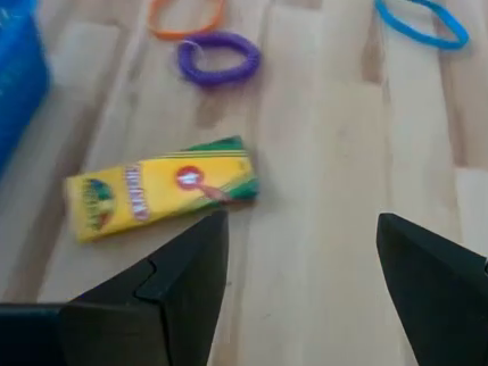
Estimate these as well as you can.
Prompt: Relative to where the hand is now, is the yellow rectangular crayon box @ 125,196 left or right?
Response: left

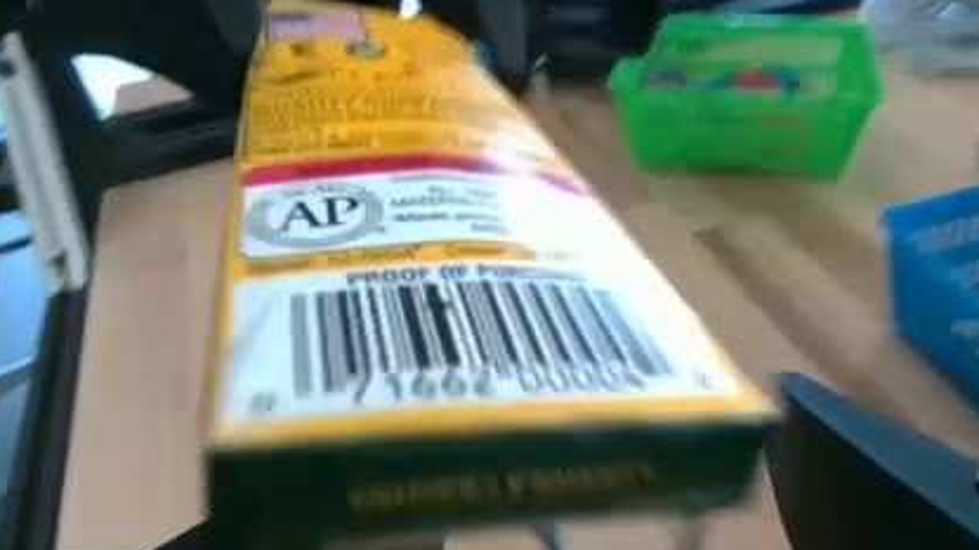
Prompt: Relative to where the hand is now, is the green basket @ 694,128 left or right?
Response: right

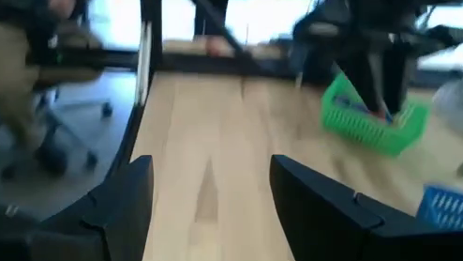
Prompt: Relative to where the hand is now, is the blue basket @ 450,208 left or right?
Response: right

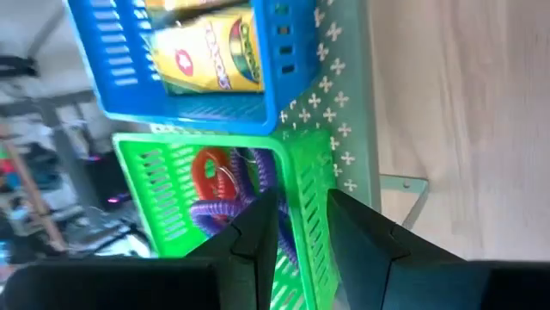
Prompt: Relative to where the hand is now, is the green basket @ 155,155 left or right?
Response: left

